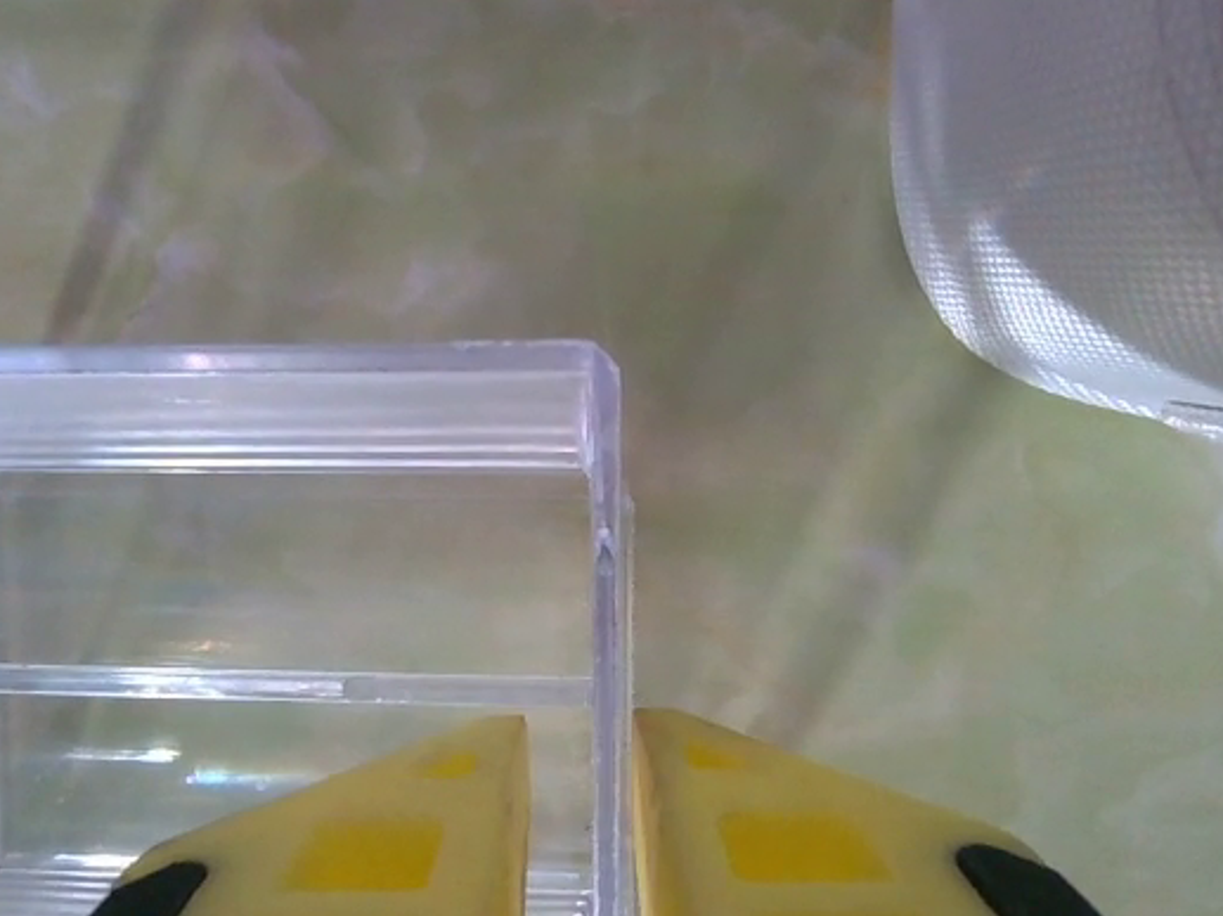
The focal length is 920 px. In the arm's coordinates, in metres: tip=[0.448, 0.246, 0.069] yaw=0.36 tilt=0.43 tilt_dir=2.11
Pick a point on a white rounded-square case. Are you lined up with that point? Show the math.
White rounded-square case: at (1124, 112)
Spot straight below the gripper: (605, 623)
Gap right in the image ≈ 0.053 m
Gap up in the image ≈ 0.061 m
Image right, in the arm's axes = (cos(yaw), sin(yaw)) = (cos(0.36), sin(0.36)) = (0.936, 0.352)
Image up, in the arm's axes = (-sin(yaw), cos(yaw)) = (-0.352, 0.936)
Move = gap right · image right + gap up · image up = 0.053 · (0.936, 0.352) + 0.061 · (-0.352, 0.936) = (0.028, 0.076) m
Goal = tip + move = (0.448, 0.246) + (0.028, 0.076) = (0.476, 0.322) m
Length of the move = √(0.028² + 0.076²) = 0.081 m
Lined up (within 0.02 m)? 0.081 ≥ 0.02, so no
